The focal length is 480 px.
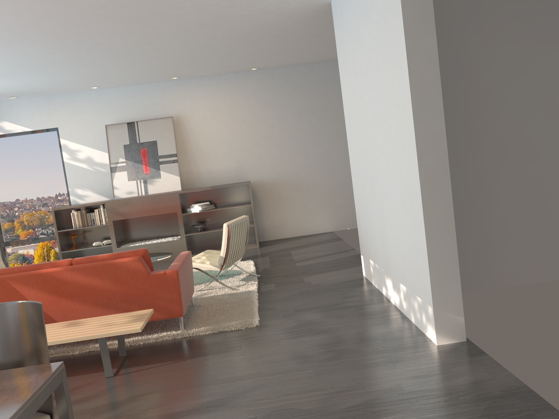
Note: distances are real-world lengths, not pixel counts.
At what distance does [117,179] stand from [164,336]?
484cm

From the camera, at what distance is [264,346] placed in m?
3.89

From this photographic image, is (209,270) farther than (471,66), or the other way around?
(209,270)

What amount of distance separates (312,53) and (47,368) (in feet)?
22.8

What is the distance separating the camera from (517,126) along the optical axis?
4.45 meters

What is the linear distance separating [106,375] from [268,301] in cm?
191

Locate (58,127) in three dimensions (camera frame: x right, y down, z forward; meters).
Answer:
(-3.99, -1.39, 8.72)

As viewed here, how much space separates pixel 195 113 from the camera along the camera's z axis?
29.0ft

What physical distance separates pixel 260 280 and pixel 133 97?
15.1ft

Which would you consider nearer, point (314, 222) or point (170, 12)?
point (170, 12)

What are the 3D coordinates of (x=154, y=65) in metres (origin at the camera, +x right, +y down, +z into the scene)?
(-1.91, -2.14, 7.41)

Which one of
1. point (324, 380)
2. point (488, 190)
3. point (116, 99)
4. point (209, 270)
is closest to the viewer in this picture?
point (324, 380)

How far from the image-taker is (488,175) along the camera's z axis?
14.7ft

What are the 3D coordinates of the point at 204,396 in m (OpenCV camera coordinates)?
(-0.49, 1.25, 3.17)

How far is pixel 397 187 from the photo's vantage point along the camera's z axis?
3914 mm

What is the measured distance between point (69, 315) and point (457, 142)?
381cm

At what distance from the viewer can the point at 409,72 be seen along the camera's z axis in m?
3.31

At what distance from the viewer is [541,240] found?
15.0 feet

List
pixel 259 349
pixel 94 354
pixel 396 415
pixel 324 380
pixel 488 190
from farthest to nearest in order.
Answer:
pixel 488 190, pixel 94 354, pixel 259 349, pixel 324 380, pixel 396 415

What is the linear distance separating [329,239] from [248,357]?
15.9 feet

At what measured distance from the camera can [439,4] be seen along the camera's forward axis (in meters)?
4.32

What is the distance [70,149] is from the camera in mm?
8765

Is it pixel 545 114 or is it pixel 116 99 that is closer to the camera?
pixel 545 114
